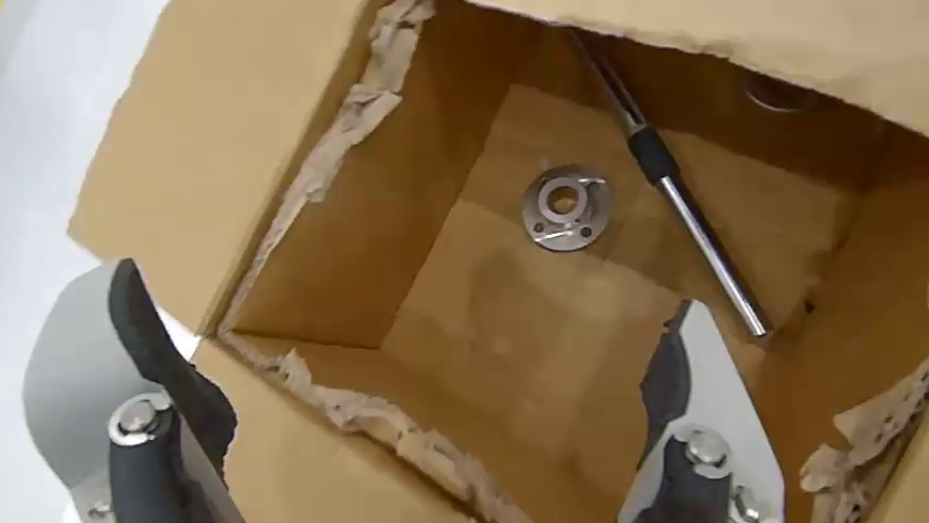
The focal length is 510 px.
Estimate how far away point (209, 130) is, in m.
0.250
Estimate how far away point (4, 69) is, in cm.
189.2
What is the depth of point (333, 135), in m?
0.241
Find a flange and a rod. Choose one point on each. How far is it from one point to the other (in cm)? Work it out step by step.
Flange: at (566, 209), depth: about 33.1 cm
Rod: at (695, 221), depth: about 28.8 cm
Offset in the image plane: about 6.3 cm
Depth offset = 33.1 - 28.8 = 4.3 cm
Total distance = sqrt(offset in the image plane^2 + depth offset^2) = sqrt(6.3^2 + 4.3^2) = 7.6 cm
